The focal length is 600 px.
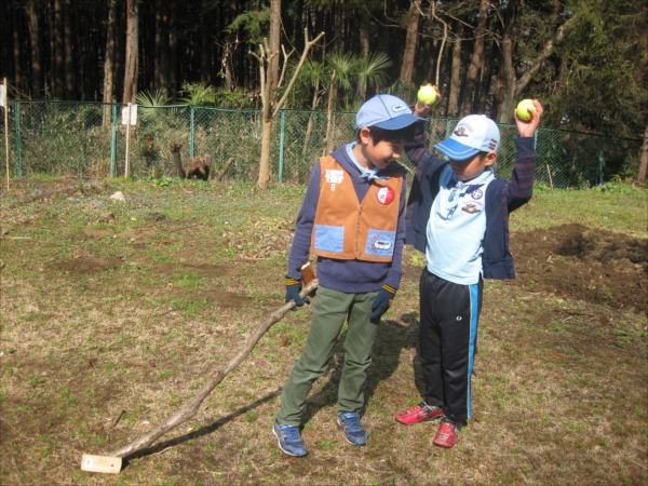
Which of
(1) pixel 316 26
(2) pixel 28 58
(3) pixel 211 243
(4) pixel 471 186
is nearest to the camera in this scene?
(4) pixel 471 186

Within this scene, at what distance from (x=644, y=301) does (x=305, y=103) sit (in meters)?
12.2

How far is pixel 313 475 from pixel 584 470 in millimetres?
1604

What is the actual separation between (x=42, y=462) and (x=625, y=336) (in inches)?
197

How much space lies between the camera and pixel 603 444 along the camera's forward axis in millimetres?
3762

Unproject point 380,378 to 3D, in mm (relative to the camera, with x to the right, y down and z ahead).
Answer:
(425, 1016, 4461)

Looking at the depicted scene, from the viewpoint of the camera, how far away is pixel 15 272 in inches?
255

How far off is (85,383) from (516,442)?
9.57 feet

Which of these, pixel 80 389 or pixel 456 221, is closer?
pixel 456 221

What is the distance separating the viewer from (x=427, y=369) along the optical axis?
12.4 feet

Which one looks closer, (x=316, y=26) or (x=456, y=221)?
(x=456, y=221)

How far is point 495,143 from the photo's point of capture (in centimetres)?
335

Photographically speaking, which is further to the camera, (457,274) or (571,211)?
(571,211)

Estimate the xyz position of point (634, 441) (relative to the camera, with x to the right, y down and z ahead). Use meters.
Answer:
(1.99, 1.27, 3.81)

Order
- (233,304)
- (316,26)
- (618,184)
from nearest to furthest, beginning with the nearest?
(233,304), (618,184), (316,26)

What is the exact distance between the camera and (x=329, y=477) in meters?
3.25

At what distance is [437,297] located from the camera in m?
3.54

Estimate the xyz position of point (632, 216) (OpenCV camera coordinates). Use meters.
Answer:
(6.64, -0.57, 12.83)

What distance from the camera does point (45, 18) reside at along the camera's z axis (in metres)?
28.1

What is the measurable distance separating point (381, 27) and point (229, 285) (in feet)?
74.5

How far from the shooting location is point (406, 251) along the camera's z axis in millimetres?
8406

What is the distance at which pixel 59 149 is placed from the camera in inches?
595

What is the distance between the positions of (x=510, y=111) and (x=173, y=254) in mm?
15199
